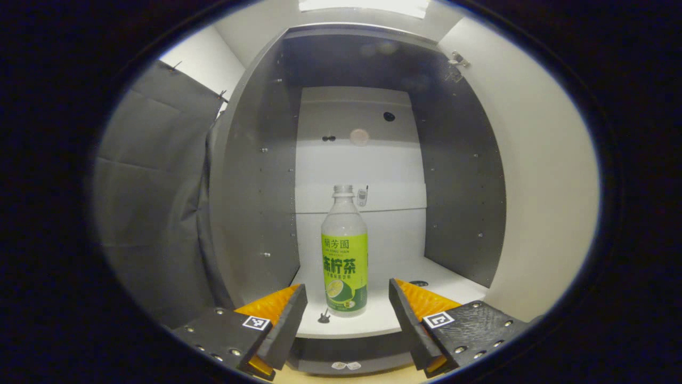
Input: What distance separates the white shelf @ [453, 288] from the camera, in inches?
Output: 9.0
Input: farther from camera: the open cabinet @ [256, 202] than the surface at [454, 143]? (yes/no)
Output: no
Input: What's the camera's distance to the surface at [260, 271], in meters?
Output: 0.199
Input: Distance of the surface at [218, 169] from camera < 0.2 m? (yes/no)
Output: yes
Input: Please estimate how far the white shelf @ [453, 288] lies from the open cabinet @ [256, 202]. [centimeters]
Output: 38.8
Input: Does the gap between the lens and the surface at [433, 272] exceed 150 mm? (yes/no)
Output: yes
